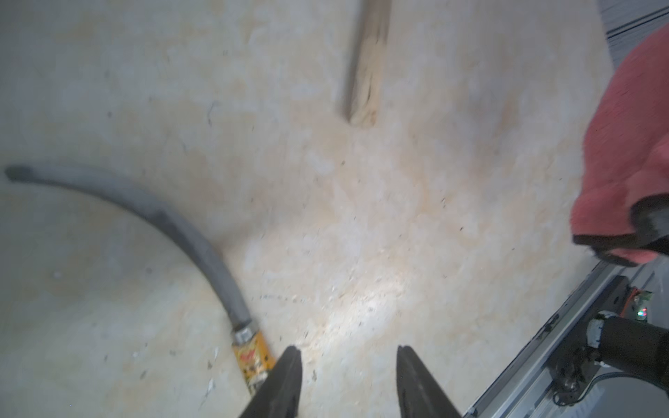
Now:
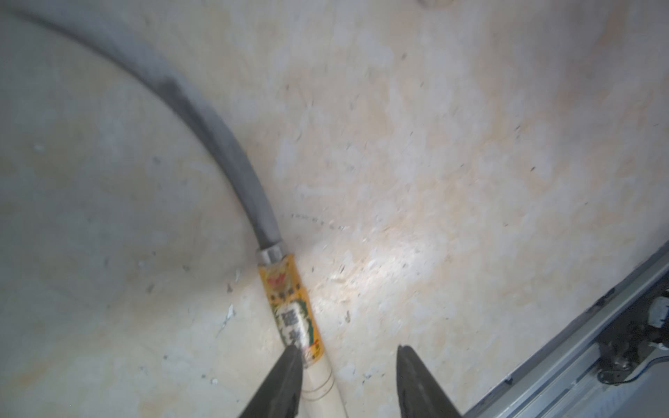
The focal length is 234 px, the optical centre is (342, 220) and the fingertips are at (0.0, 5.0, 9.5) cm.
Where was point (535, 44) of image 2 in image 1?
[448, 136]
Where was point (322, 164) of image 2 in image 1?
[283, 253]
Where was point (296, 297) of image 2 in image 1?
[265, 367]
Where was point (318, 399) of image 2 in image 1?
out of view
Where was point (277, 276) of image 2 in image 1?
[248, 353]
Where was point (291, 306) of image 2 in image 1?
[261, 376]
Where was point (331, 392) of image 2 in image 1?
out of view
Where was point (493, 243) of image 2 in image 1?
[437, 294]
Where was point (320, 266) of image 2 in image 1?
[287, 334]
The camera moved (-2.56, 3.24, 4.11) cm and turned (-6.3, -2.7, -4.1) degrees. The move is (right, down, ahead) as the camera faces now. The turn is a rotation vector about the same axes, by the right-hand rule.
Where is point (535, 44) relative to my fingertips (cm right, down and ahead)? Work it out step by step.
Same point in image 1: (448, 136)
Lens distortion: small
Corrected for the turn = (448, 136) rotated by (6.3, 2.7, 4.1) degrees = (474, 112)
Disparity in y = 112 - 44 = 68 px
Pixels from centre = 112 - 220 = -108 px
Depth = (focal length × move down - pixels from centre × move ahead) / disparity = (234 × 3.24 - (-108) × 4.11) / 68 = (758.16 - (-443.88)) / 68 = 1202.04 / 68 = 17.7 cm
Right of the camera ≈ 14.6 cm
Down from the camera ≈ -12.6 cm
Offset = (right, down, depth) - fingertips = (14.6, -12.6, 17.7) - (0.0, 5.0, 9.5) = (14.6, -17.6, 8.2) cm
Would the fingertips close on that exact spot? no
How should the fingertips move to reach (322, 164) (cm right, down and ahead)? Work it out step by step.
Same point in image 1: (283, 253)
Lens distortion: small, but non-square pixels can throw off triangulation
Estimated depth ≈ 14.2 cm
Right of the camera ≈ -1.2 cm
Down from the camera ≈ -3.2 cm
Offset = (right, down, depth) - fingertips = (-1.2, -3.2, 14.2) - (0.0, 5.0, 9.5) = (-1.2, -8.2, 4.7) cm
Would the fingertips close on that exact spot? no
